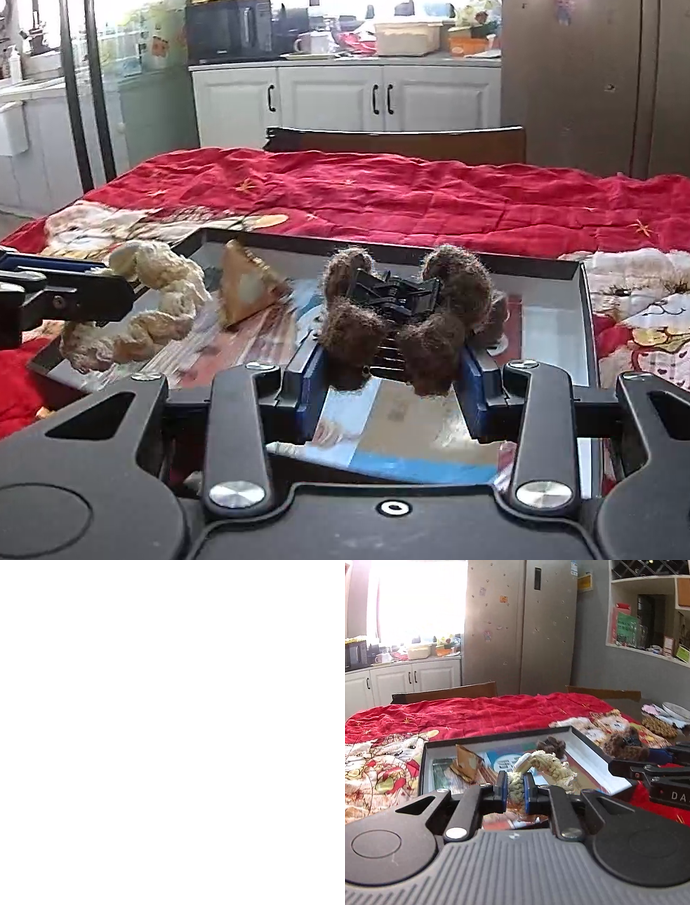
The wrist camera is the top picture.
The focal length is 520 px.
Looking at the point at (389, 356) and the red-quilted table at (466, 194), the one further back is the red-quilted table at (466, 194).
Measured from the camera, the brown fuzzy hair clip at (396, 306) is 13.7cm away.
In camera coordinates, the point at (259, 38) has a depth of 195.9cm.
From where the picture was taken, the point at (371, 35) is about 199.0cm away.
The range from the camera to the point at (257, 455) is 6.9cm.
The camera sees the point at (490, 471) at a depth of 24.4cm.
